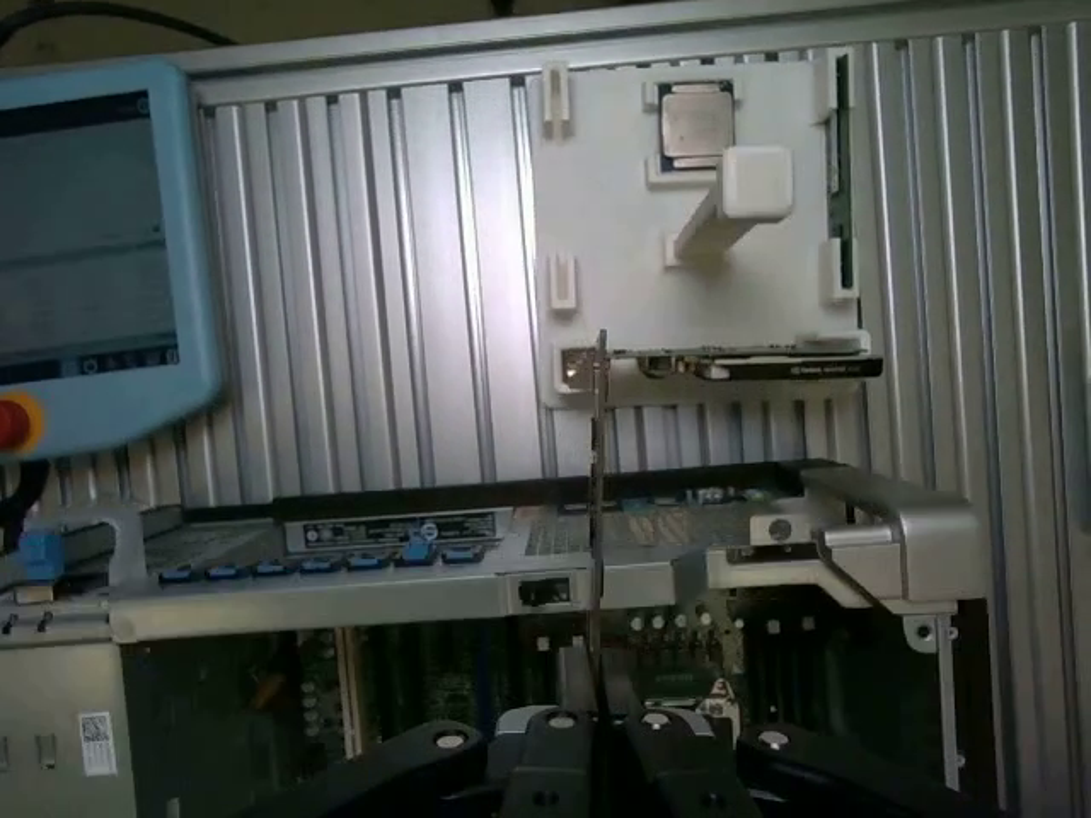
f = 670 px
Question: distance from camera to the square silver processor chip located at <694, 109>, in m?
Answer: 0.394 m.

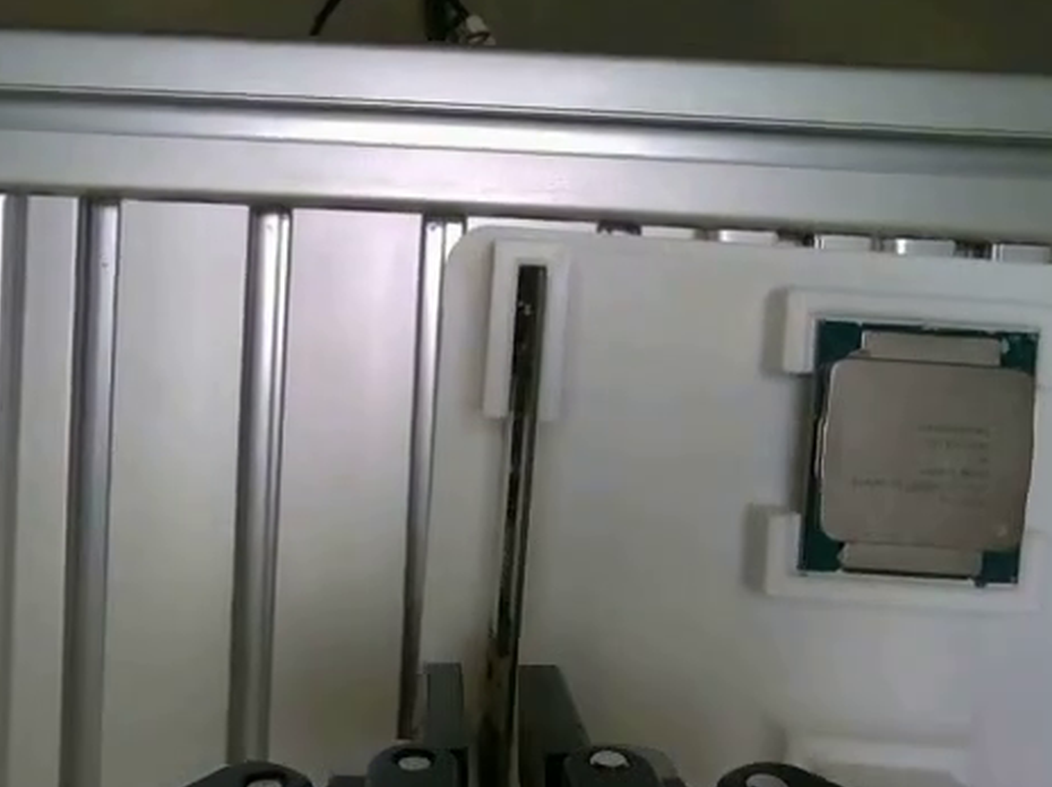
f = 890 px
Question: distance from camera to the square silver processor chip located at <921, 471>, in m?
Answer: 0.178 m.

